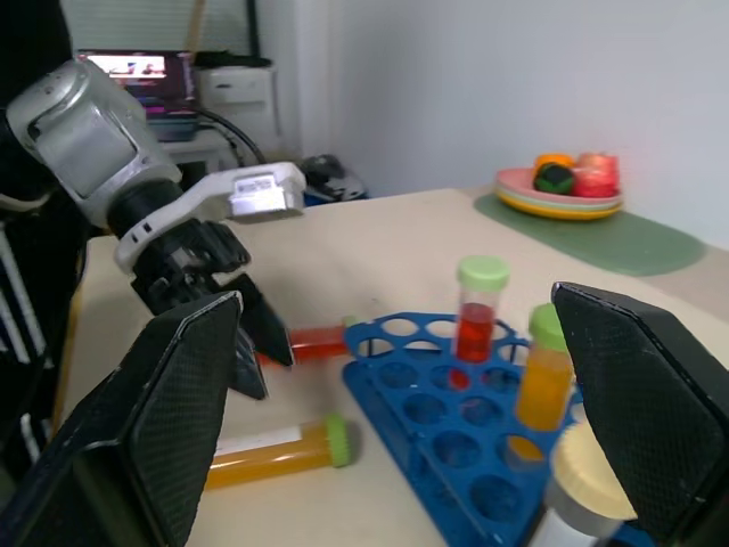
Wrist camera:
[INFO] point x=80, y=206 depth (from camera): 26 cm
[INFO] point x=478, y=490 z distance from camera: 24 cm
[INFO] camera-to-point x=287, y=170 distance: 23 cm
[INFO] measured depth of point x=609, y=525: 17 cm
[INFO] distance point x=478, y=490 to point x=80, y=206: 28 cm
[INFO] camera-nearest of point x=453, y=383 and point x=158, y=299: point x=158, y=299
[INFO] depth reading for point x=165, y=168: 27 cm
